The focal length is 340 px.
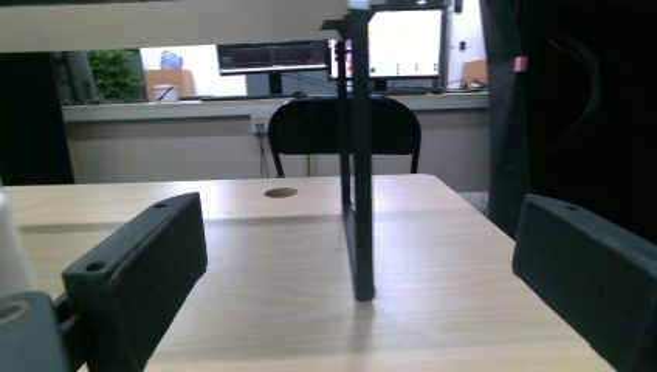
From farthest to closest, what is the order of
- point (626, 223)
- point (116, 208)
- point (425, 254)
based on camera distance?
point (626, 223) > point (116, 208) > point (425, 254)

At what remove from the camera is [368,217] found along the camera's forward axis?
220 mm

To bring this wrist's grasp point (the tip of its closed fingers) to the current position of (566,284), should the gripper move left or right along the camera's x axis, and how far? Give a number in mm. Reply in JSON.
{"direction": "right", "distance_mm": 47}

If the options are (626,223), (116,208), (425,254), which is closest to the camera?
(425,254)

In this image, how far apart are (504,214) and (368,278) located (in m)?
1.260

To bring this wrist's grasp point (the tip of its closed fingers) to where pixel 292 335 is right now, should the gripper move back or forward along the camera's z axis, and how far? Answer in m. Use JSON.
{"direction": "forward", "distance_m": 0.100}

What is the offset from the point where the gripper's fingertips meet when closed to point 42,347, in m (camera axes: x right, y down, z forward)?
(-0.049, 0.016, -0.066)

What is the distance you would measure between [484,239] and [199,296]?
267 mm

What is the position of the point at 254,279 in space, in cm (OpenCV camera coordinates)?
(-5.9, 7.8, 27.5)

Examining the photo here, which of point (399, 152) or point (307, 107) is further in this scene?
point (399, 152)

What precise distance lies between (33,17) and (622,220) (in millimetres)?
1483

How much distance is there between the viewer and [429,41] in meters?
1.730

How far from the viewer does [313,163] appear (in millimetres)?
1635

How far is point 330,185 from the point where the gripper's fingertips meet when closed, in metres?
0.422

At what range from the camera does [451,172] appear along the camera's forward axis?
1654mm

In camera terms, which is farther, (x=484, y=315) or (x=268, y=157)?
(x=268, y=157)

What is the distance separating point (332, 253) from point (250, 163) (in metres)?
1.368

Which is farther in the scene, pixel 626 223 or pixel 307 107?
pixel 626 223

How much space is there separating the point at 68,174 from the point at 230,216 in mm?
1285

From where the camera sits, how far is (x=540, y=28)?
1.143 metres

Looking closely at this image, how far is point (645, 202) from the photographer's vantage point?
1043 millimetres

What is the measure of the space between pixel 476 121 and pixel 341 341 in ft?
5.244

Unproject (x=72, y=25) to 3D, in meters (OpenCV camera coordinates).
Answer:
(-0.190, -0.118, 0.249)

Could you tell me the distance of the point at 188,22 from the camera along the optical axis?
25.9 cm

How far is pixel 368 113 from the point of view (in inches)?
8.11

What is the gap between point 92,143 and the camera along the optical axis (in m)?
1.590

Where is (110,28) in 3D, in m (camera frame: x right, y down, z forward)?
(-0.174, -0.125, 0.268)
